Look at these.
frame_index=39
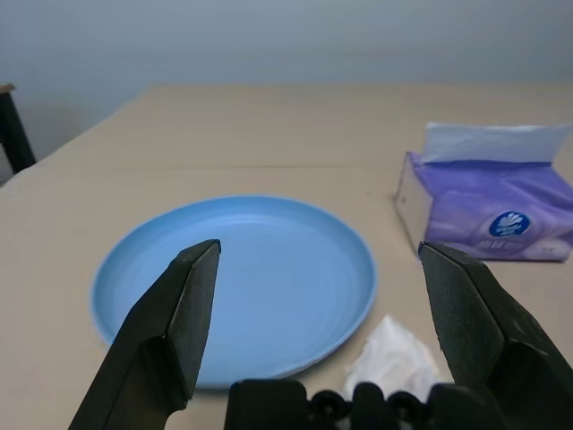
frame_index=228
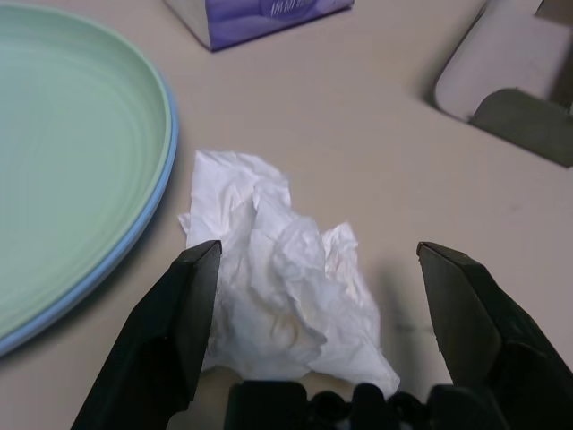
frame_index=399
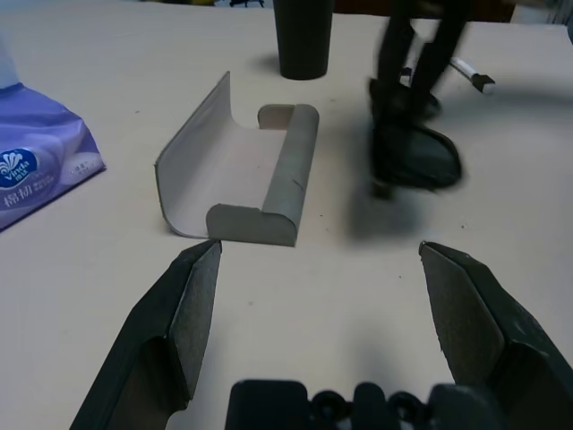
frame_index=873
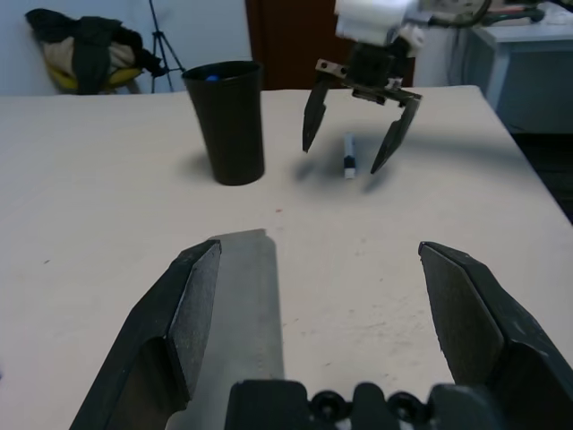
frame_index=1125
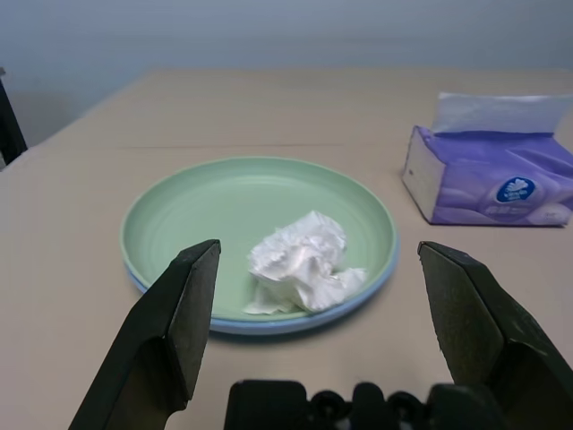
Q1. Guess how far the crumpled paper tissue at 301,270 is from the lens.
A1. 18.6 cm

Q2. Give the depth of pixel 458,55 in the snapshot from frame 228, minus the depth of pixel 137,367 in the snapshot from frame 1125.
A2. 16.1 cm

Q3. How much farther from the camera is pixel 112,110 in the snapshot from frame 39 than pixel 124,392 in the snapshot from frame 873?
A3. 128.3 cm

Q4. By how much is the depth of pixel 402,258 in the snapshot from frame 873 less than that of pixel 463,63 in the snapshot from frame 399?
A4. 16.2 cm

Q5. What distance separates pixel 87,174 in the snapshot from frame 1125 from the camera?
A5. 38.8 cm

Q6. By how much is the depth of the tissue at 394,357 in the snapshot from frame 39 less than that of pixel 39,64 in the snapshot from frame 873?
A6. 127.0 cm

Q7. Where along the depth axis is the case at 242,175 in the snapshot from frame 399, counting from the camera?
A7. 27.3 cm

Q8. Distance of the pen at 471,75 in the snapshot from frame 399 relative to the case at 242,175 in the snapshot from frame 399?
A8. 30.9 cm

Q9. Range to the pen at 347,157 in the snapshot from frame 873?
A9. 39.8 cm

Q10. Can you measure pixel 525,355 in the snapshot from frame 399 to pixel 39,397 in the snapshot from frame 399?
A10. 18.1 cm

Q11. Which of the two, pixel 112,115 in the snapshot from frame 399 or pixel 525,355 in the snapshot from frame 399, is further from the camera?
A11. pixel 112,115 in the snapshot from frame 399

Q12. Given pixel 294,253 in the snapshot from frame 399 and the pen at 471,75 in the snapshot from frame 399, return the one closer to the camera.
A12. pixel 294,253 in the snapshot from frame 399

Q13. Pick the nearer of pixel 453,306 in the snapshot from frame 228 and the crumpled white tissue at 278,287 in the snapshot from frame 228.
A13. pixel 453,306 in the snapshot from frame 228

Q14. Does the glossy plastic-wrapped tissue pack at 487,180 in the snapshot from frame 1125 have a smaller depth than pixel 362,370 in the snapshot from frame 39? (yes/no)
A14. no

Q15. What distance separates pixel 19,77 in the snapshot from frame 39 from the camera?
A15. 128.6 cm

